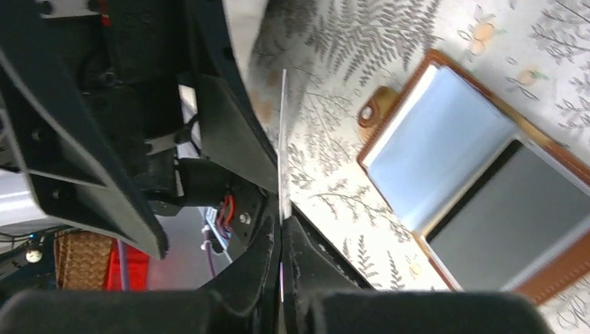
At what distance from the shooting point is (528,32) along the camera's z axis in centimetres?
22.0

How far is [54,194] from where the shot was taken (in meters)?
0.177

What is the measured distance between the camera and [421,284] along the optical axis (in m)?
0.266

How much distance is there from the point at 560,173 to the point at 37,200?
0.254 metres

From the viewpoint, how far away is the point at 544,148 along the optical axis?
202 millimetres

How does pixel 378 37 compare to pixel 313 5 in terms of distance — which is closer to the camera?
pixel 378 37

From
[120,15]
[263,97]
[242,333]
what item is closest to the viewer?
[242,333]

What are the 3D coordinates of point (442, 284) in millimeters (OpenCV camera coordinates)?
(98, 78, 253)

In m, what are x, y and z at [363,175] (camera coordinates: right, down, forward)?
(0.056, 0.007, 0.318)

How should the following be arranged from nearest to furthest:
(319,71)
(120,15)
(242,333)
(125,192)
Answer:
(242,333) → (125,192) → (120,15) → (319,71)

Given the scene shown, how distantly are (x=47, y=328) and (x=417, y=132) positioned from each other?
0.257 meters

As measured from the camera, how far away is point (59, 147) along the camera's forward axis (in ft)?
0.562

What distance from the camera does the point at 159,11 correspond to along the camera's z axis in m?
0.201

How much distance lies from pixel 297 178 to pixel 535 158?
0.742 ft

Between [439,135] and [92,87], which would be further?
[439,135]

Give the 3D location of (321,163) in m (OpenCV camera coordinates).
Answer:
(0.025, -0.004, 0.362)

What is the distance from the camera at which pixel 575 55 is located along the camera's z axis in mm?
201

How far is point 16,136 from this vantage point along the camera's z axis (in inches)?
6.30

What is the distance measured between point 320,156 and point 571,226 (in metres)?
0.213

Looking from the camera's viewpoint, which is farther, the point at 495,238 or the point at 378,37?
the point at 378,37

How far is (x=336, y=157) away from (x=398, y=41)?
109 millimetres

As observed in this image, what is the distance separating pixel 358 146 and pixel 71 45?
22.0 cm

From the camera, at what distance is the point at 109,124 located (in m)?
0.195
